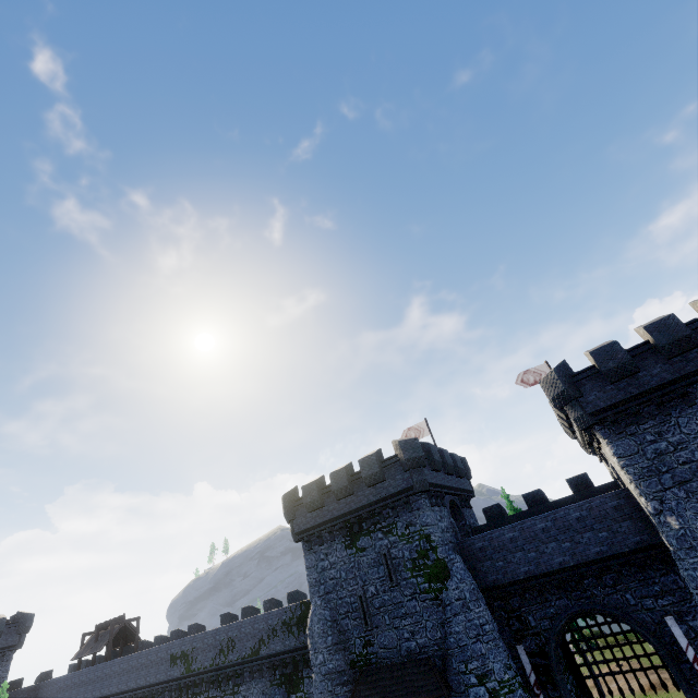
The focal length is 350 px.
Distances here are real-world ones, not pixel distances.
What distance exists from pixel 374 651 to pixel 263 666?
12388 millimetres

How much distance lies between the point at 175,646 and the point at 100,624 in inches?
717

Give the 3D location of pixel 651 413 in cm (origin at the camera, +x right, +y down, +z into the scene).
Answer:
(1439, 309, 1659)

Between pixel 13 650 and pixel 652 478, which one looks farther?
pixel 13 650

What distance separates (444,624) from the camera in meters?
18.2

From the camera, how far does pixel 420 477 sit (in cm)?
2130

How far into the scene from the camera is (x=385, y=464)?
22656 millimetres

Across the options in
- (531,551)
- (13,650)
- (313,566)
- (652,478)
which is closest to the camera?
(652,478)

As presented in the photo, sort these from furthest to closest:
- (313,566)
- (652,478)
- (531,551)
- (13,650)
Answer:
(13,650), (313,566), (531,551), (652,478)

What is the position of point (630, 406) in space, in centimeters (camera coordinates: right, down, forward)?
(1357, 276, 1680)

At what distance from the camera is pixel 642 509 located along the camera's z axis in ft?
57.7

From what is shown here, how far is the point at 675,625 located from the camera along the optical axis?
1537 centimetres

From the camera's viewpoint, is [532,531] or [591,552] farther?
[532,531]

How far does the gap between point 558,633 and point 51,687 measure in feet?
175

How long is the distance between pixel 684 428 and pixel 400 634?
57.6 ft

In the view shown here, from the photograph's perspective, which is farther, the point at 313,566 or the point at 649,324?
the point at 313,566

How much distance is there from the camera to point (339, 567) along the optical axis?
2241cm

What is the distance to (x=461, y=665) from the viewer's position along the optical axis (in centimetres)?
1684

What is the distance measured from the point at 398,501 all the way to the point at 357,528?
3.38 meters

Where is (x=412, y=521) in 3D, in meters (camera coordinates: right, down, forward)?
(3.82, 10.36, 20.92)

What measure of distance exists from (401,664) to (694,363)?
817 inches

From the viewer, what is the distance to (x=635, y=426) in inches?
659

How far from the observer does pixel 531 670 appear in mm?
17406
